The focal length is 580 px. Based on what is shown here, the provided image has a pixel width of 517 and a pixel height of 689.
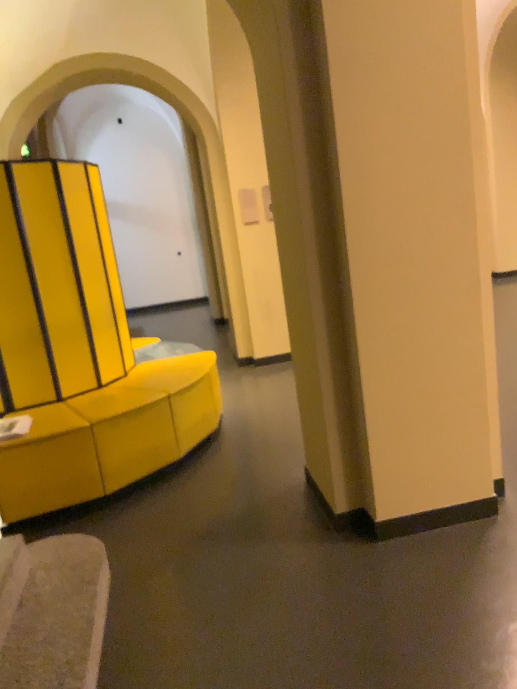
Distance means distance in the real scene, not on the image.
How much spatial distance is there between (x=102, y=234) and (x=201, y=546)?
7.24 ft

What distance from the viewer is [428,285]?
7.62ft

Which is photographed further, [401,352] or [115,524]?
[115,524]

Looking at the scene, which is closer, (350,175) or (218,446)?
(350,175)

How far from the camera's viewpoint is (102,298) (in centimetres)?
383

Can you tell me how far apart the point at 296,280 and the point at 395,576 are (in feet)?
4.13

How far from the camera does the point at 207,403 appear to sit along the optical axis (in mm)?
3773

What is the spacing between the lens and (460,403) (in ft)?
8.03

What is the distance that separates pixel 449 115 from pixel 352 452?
1.43 m

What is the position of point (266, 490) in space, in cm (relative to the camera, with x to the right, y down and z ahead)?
(5, 81, 309)

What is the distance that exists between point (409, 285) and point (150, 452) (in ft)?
6.02

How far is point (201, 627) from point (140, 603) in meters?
0.31

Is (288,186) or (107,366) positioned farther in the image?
(107,366)

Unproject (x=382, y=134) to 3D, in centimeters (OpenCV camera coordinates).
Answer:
(47, -76, 218)

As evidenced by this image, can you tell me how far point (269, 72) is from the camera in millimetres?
2408

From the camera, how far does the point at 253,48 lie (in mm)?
2389

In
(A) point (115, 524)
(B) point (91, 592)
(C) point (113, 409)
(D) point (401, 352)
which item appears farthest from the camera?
(C) point (113, 409)

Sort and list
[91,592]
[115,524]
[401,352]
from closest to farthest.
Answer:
1. [91,592]
2. [401,352]
3. [115,524]

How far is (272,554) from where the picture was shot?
2.48 metres

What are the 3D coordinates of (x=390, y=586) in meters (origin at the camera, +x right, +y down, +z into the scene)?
(0.50, 0.94, 2.17)

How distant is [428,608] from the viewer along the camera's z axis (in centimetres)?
204

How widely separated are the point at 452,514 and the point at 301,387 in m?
0.89

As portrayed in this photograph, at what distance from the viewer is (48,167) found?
11.2ft
